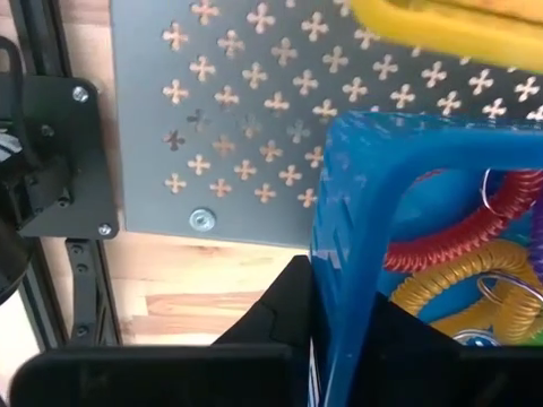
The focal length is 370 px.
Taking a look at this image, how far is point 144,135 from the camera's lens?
12.6 cm

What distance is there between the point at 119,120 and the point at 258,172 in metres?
0.050

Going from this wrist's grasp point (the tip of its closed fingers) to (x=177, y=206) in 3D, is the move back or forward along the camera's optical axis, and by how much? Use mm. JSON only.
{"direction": "forward", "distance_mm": 30}

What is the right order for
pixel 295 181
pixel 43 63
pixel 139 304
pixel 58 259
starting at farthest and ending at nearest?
pixel 139 304 → pixel 58 259 → pixel 43 63 → pixel 295 181

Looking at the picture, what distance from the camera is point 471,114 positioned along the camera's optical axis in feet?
0.409

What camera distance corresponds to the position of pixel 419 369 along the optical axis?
1.66 inches

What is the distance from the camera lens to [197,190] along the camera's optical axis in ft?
0.447

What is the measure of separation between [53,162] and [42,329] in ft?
0.637

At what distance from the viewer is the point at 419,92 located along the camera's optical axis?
4.75 inches

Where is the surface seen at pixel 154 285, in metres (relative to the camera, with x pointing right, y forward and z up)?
(-0.113, 0.355, -0.079)

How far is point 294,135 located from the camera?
0.127 m

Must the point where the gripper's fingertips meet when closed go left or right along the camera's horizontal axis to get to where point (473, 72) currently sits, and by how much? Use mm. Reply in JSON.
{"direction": "right", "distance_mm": 53}

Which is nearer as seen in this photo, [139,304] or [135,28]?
[135,28]

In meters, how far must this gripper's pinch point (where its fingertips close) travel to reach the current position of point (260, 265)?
0.243

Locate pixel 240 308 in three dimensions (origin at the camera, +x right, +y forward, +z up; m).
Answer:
(-0.031, 0.374, -0.107)

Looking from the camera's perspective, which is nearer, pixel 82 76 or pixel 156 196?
pixel 156 196

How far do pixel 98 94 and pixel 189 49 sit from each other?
18.5 cm

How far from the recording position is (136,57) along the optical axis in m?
0.114

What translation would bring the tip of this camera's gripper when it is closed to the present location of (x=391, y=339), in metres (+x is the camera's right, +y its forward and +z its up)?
(0.007, -0.050, -0.002)

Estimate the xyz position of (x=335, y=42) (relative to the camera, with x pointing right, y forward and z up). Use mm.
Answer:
(20, 113, 50)

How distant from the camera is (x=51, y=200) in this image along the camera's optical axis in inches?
9.38

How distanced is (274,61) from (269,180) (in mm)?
41

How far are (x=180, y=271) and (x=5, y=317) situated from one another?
0.180 metres

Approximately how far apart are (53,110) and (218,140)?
0.191 metres

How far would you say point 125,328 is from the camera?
382 mm

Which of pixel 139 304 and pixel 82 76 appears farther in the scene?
pixel 139 304

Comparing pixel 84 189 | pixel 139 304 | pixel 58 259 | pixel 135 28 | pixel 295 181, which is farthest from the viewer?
pixel 139 304
